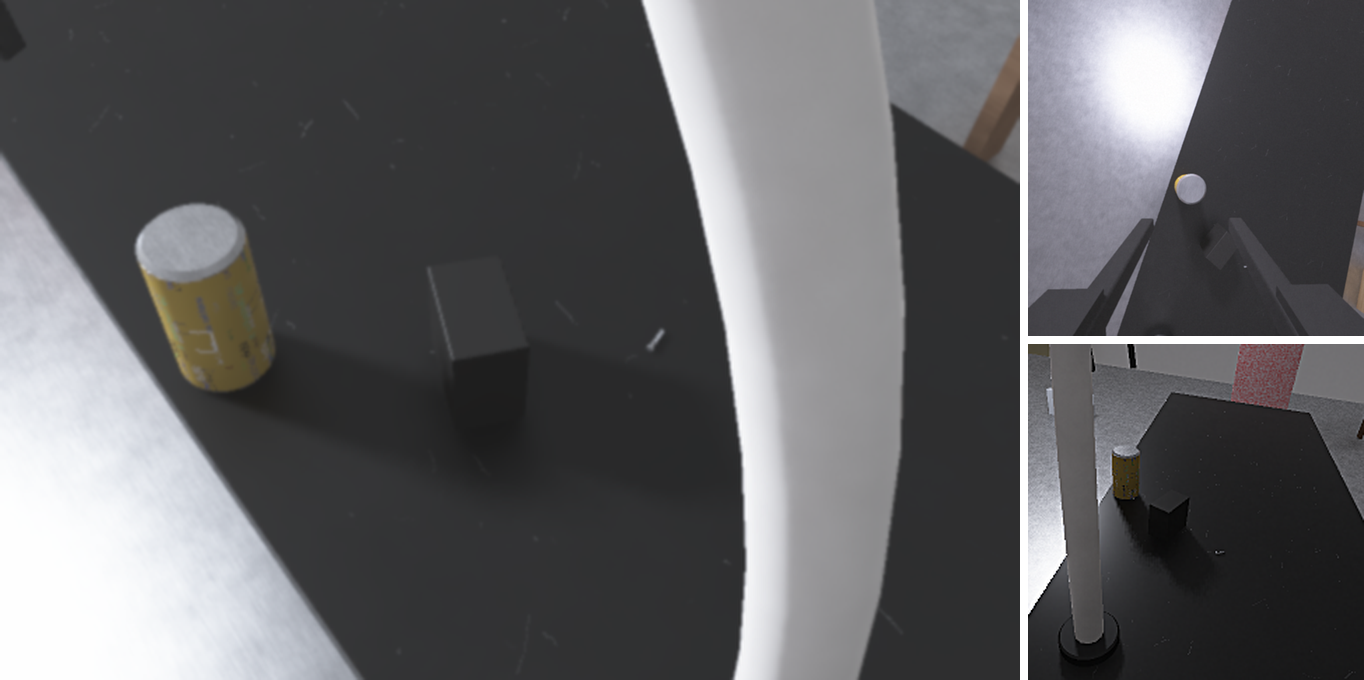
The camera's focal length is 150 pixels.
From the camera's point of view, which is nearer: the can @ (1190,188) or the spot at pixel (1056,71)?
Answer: That's the can @ (1190,188).
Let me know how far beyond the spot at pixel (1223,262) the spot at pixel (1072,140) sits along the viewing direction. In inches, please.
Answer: It's 26.9 inches farther away.
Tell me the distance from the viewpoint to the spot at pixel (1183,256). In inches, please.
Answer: 17.3 inches.
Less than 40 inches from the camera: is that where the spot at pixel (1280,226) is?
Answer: yes
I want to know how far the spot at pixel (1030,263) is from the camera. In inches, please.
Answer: 38.5 inches or so.
